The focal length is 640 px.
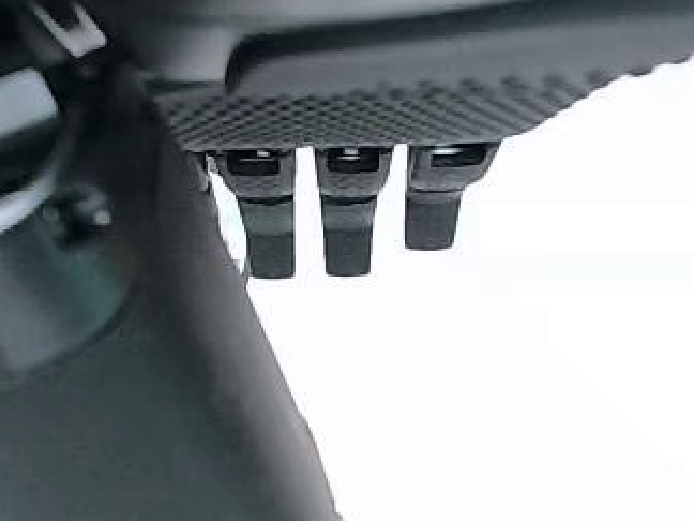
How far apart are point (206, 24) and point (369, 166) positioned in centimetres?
7.9

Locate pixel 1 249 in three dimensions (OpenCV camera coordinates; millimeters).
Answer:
(-27, -1, 49)

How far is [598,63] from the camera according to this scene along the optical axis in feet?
0.202

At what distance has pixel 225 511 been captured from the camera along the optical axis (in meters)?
0.062

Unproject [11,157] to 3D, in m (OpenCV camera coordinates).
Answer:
(-0.028, -0.009, 0.052)

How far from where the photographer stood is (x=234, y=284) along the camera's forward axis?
6.7cm

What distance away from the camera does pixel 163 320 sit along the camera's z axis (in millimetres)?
57

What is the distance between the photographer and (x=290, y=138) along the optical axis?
0.299 ft

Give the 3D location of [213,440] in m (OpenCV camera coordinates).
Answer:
(-0.013, 0.018, 0.061)

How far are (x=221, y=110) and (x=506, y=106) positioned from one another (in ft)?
0.108

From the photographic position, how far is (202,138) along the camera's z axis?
0.084 m

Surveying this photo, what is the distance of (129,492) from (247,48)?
4.2 cm

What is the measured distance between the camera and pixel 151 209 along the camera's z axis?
58 millimetres

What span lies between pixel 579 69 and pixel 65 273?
4.9cm

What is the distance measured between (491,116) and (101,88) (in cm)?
4.8

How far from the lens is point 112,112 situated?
0.183 feet

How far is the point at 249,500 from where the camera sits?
6.4 cm

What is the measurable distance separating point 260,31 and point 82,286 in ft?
0.087
